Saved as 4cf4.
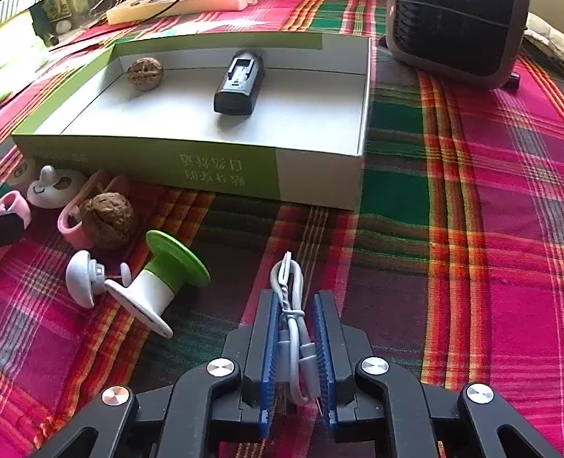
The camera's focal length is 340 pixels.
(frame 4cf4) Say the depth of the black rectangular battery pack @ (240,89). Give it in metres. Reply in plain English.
The camera sees the black rectangular battery pack @ (240,89) at a depth of 0.212 m.
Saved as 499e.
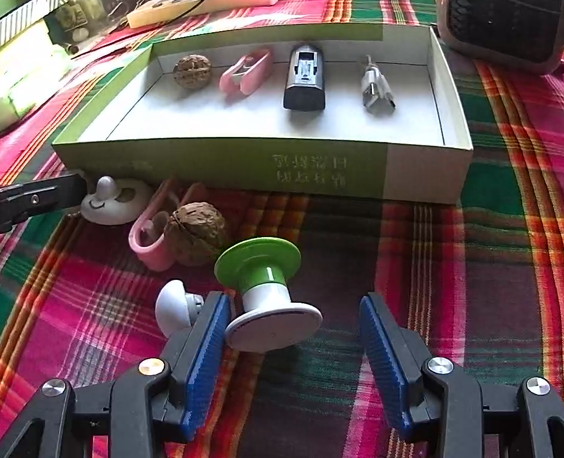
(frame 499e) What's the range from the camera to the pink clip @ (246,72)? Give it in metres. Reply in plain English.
The estimated depth of the pink clip @ (246,72) from the camera is 0.225 m.
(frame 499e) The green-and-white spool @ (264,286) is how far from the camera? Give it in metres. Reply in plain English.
In camera coordinates, the green-and-white spool @ (264,286) has a depth of 0.112 m.
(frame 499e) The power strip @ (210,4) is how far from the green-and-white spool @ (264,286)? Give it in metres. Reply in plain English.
The estimated distance from the power strip @ (210,4) to the green-and-white spool @ (264,286) is 0.454 m.
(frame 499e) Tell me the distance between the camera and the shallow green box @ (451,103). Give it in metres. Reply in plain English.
As far as I can tell, the shallow green box @ (451,103) is 0.158 m from the camera.
